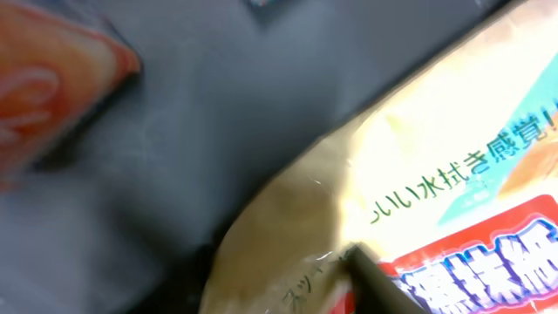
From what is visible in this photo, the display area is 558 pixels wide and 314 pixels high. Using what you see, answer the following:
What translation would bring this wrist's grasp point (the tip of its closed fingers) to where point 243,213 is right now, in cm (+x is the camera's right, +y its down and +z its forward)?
(-1.2, -1.4, 0.3)

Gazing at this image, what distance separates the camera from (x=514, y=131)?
9.2 centimetres

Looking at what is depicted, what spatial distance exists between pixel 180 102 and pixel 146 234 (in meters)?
0.048

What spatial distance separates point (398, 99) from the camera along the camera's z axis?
0.090 meters

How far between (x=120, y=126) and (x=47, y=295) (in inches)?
2.66

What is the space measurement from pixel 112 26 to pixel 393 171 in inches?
3.76

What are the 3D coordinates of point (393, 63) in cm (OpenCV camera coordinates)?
(3.5, -2.9, 8.7)

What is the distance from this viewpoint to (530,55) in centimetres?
8.5

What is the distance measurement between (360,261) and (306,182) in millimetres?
30

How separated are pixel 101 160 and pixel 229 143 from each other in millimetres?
40

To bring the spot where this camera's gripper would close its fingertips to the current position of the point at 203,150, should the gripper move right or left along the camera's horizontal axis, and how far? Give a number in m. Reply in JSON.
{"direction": "left", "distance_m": 0.024}

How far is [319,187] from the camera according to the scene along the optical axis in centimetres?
9.4

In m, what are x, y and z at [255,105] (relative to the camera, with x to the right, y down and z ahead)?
(-0.008, -0.016, 0.089)

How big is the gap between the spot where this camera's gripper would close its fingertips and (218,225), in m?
0.024

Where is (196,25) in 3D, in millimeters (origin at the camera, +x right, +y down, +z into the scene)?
(-24, -37, 80)

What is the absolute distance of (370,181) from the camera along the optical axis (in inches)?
3.75

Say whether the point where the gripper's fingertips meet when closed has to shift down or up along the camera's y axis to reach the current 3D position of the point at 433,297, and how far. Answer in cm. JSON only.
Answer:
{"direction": "down", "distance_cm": 2.1}

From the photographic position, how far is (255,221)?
9.5 centimetres

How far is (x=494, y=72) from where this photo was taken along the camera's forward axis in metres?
0.087

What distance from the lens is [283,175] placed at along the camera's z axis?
0.097 metres

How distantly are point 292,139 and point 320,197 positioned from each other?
21 mm

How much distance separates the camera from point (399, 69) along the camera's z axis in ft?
0.288
